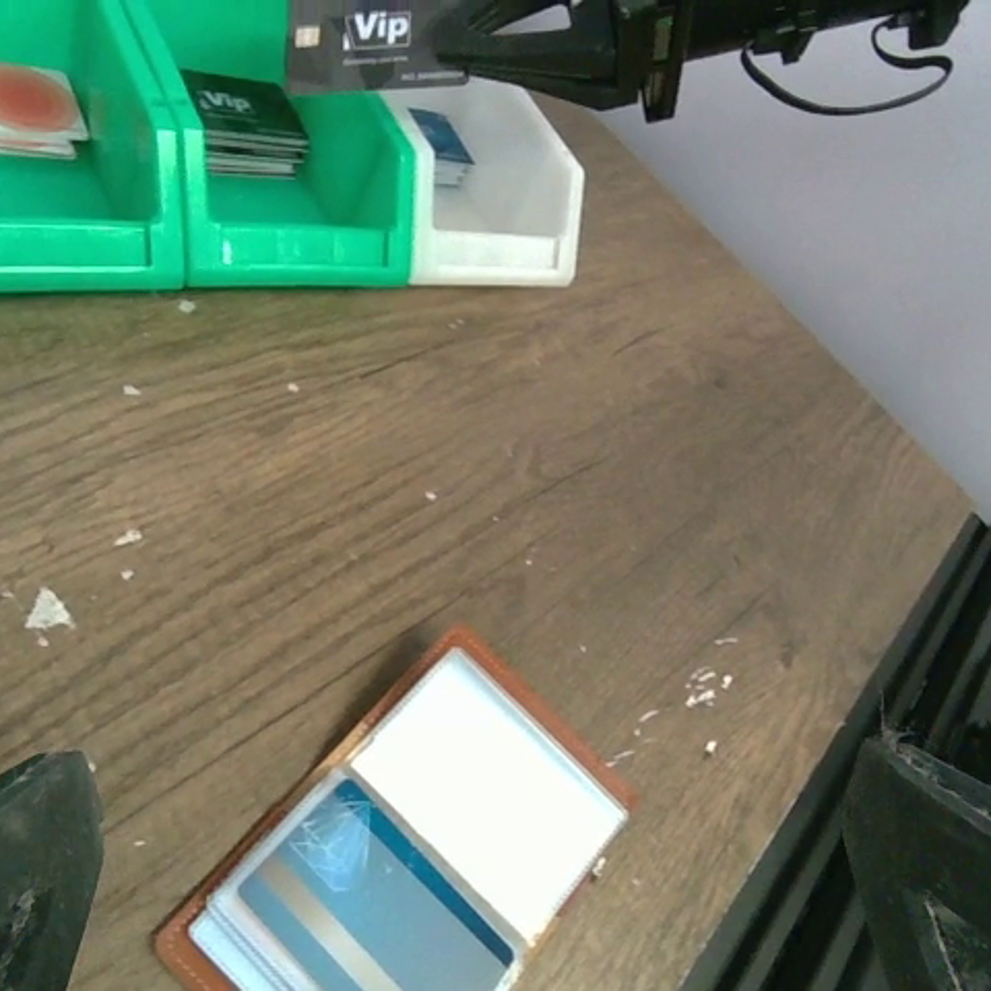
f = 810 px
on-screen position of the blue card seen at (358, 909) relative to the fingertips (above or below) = Below
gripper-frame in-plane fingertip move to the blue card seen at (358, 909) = Left by 3.7 cm; down by 16.4 cm
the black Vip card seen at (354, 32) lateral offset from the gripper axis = Left by 4.9 cm
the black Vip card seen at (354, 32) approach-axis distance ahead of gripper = 31.3 cm
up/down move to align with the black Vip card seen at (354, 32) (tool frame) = Up by 10.9 cm
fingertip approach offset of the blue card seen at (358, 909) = 11.4 cm
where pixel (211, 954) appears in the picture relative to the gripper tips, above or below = Below
